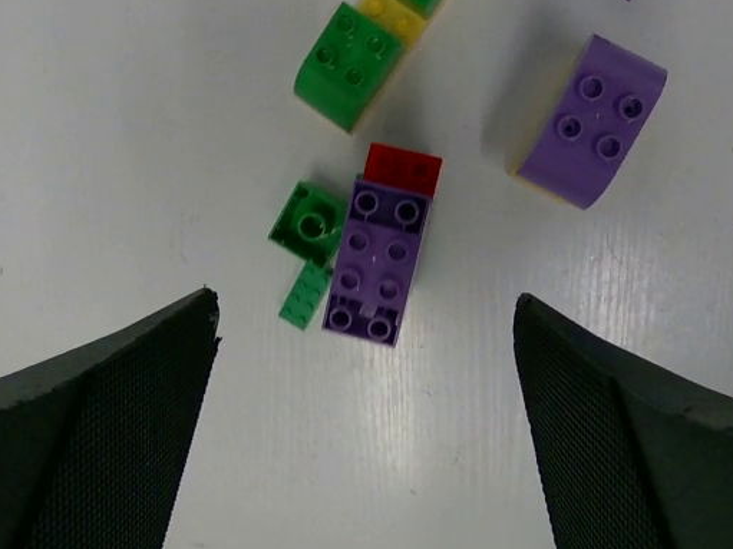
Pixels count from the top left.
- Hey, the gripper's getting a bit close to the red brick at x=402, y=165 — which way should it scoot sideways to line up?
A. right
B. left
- A. right
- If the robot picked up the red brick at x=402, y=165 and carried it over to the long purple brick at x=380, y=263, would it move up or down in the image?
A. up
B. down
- B. down
